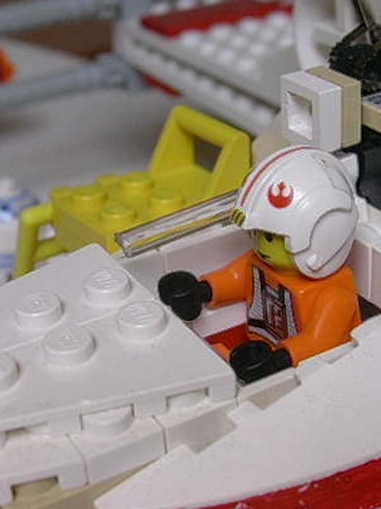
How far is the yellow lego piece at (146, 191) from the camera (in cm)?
14.8
